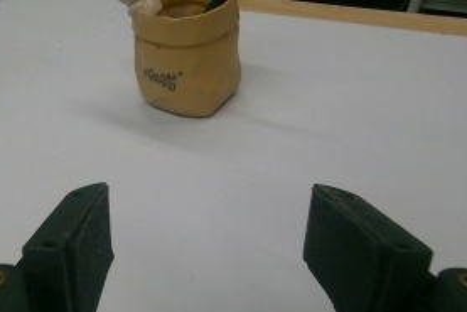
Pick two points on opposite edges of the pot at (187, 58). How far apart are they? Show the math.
Actual span: about 7.7 cm
Opposite edges: (135, 59), (238, 59)
Span in pixels = 238 - 135 = 103 px
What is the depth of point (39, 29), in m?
0.473
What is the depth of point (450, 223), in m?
0.193
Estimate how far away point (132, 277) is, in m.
0.197
